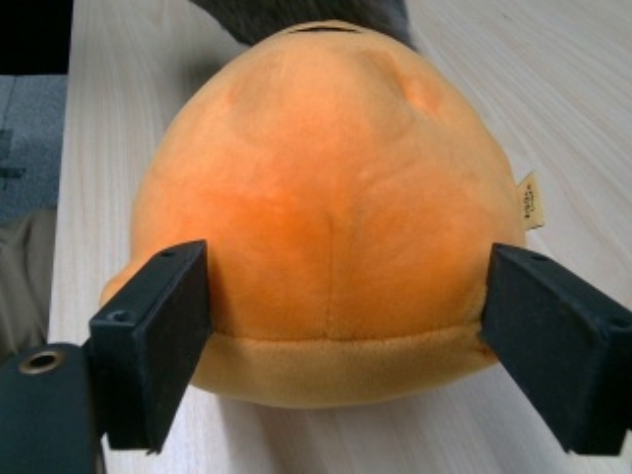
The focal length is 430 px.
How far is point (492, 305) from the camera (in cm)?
9.3
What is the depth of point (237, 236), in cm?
9.2
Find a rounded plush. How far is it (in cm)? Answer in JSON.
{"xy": [330, 168], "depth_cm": 9.0}
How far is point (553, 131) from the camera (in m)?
0.259
